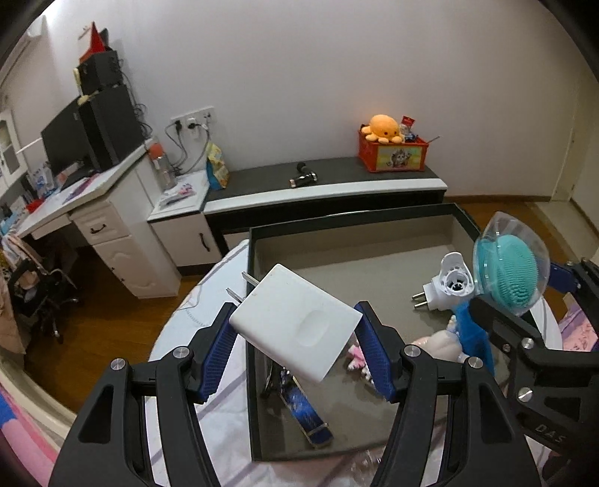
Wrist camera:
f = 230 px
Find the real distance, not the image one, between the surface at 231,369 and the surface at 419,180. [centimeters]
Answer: 111.5 cm.
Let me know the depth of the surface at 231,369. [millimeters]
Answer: 198 mm.
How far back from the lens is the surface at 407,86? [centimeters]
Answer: 88.9 cm.
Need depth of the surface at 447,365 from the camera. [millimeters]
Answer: 64 mm.
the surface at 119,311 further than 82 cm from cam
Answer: Yep.
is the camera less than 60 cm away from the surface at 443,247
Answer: Yep.
